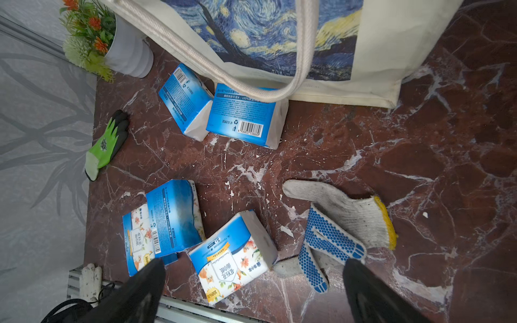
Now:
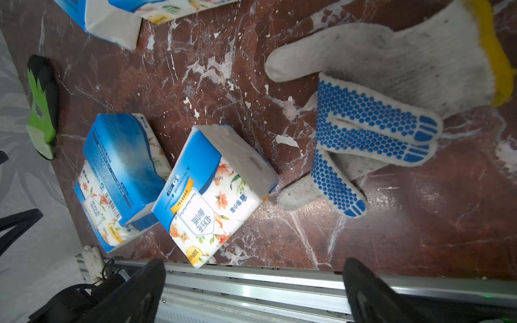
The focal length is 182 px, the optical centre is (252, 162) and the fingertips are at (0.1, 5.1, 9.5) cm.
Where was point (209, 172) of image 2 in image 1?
[241, 242]
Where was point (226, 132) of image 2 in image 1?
[253, 217]
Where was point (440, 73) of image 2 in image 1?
[367, 225]
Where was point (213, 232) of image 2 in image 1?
[232, 281]
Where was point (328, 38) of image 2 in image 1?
[318, 186]
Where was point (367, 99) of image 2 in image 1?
[332, 227]
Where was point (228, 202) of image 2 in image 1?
[248, 264]
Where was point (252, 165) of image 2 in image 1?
[264, 243]
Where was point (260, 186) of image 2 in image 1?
[268, 259]
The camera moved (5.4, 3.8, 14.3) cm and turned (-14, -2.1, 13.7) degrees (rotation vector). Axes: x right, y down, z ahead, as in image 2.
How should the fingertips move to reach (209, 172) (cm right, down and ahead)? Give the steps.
Match in image 1: (241, 242)
Lens distortion: small
Corrected for the turn = (241, 242) rotated by (14, 2.1, -13.7) degrees = (261, 193)
Parallax in x = 261 - 209 = 52 px
Pixels from centre = 261 - 252 = 9 px
Depth = (focal length * move right - pixels from centre * move ahead) / parallax = (182 * 5.4 - 9 * 14.3) / 52 = (982.8 - 128.7) / 52 = 854.1 / 52 = 16.4 cm
Right of the camera = (x - centre x) * depth / focal length = (209 - 252) * 16.4 / 182 = -3.9 cm
Down from the camera = (y - centre y) * depth / focal length = (172 - 162) * 16.4 / 182 = 0.9 cm
From the fingertips = (right, down, depth) - fingertips = (-3.9, 0.9, 16.4) - (0.1, 5.1, 9.5) = (-4.0, -4.2, 6.9) cm
Between the fingers? no
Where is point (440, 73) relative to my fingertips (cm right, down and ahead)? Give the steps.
Match in image 1: (367, 225)
Lens distortion: small, but non-square pixels can throw off triangulation
Depth: about 13.4 cm
Right of the camera: about 13.9 cm
Down from the camera: about -6.1 cm
From the fingertips = (right, down, depth) - fingertips = (13.9, -6.1, 13.4) - (0.1, 5.1, 9.5) = (13.8, -11.2, 3.9) cm
Between the fingers? no
